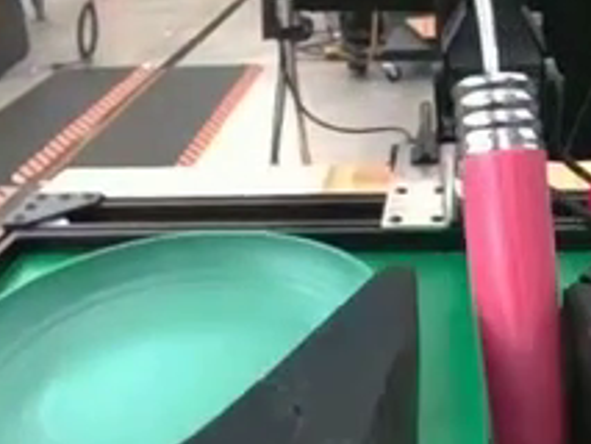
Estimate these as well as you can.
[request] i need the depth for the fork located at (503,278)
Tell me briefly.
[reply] Roughly 0.3 feet.
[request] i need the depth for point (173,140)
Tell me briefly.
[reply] Roughly 10.6 feet.
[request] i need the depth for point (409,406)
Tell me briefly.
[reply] Roughly 0.3 feet.
